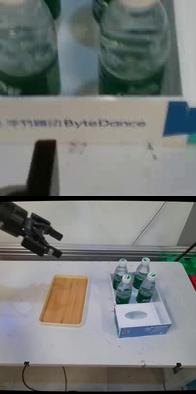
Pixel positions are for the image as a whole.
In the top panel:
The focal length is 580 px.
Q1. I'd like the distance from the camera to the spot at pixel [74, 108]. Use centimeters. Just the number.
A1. 51.8

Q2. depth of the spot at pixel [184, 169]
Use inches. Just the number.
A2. 21.9

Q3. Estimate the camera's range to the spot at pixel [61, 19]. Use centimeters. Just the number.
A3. 64.9

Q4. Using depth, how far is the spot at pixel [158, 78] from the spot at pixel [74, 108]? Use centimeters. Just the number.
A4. 7.9

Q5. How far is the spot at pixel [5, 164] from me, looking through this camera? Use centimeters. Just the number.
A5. 56.1

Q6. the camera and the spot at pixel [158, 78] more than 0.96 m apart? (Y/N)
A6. N.

